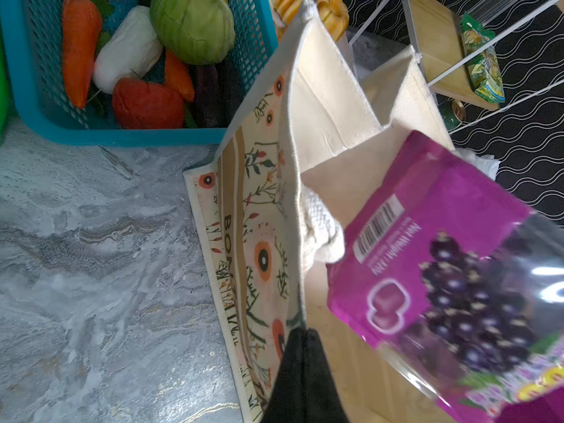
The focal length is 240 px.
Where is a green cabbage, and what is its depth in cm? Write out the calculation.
Pixel: (193, 24)
Opposite edges: (156, 32), (234, 32)
Span in the image = 234 - 156 = 78 px
Real span ≈ 9.2 cm
Depth = focal length · real span / span in the image = 240 · 9.2 / 78 = 28.3 cm
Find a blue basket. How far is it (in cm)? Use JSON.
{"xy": [30, 19], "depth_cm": 21.6}
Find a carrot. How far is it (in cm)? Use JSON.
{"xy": [86, 41], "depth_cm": 27.1}
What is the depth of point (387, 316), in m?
0.165
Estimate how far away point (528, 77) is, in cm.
61.6
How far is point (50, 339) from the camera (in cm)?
25.4
